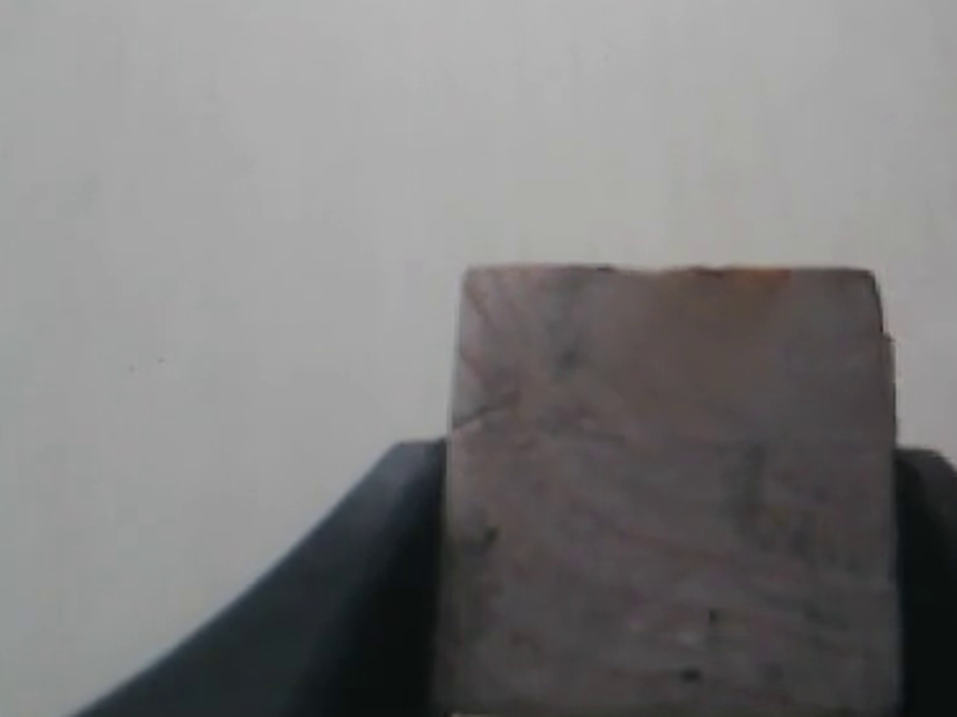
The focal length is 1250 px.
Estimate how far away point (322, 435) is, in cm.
34.2
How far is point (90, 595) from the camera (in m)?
0.328
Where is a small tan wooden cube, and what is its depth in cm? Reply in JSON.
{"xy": [672, 539], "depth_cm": 10.2}
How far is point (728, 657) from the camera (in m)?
0.080
